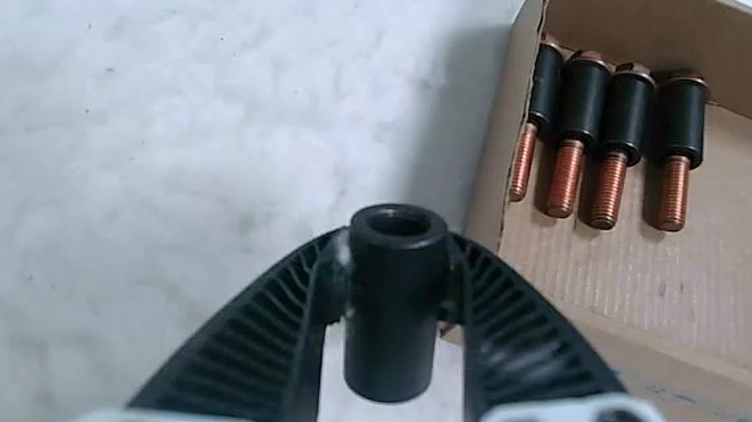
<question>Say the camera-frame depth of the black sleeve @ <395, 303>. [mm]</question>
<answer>123 mm.</answer>
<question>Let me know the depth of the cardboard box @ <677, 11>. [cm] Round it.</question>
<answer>23 cm.</answer>
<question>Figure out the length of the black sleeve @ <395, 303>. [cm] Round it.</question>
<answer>4 cm.</answer>
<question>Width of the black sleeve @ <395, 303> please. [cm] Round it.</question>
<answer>2 cm.</answer>
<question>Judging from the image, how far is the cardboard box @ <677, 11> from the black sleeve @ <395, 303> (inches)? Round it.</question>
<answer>7 in.</answer>
